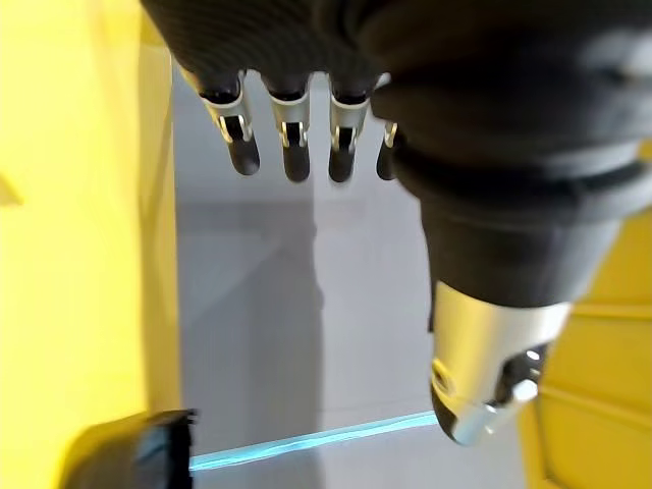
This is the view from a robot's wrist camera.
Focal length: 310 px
### Depth to point column 245, row 255, please. Answer in a sentence.
It's about 757 mm away.

### Work out how far point column 359, row 366 is from the camera's viewpoint. Tell me briefly.
Looks like 797 mm.

### How far back from the lens is point column 40, row 259? Tell me briefly.
Approximately 158 mm.

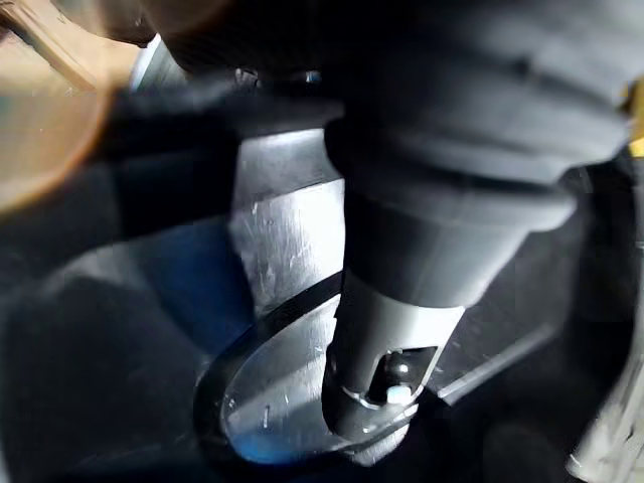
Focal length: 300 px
### Depth to point column 490, row 263, please. Answer in a sentence.
It's about 64 mm away.

### Work out how far point column 363, row 313 is from the camera's viewpoint. Tell me briefly.
Looks like 78 mm.

### How far back from the lens is point column 37, row 168? Tell me briefly.
Approximately 152 mm.

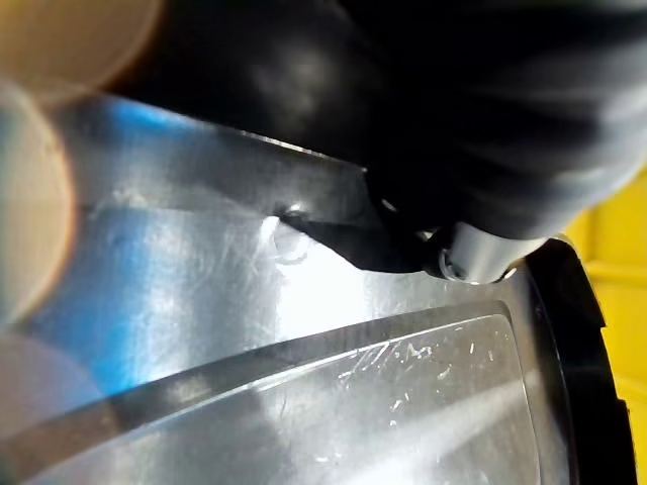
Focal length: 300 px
### Depth to point column 349, row 54, please. Answer in a sentence.
It's about 83 mm away.

### Work out how far point column 481, row 224 is from the camera's viewpoint. Tell me briefly.
Looks like 107 mm.

### How far back from the lens is point column 117, row 104? Tell me briefly.
Approximately 78 mm.

